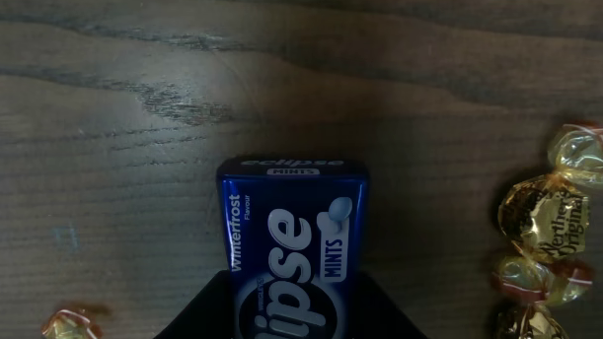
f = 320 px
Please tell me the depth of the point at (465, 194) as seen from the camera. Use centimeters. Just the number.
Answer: 10.5
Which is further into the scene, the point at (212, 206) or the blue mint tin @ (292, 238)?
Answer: point at (212, 206)
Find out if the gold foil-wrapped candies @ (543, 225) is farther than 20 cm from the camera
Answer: No.
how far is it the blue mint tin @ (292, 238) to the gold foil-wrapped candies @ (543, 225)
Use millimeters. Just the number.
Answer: 73
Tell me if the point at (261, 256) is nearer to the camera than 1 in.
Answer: No.
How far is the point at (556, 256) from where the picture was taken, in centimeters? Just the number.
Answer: 9.4
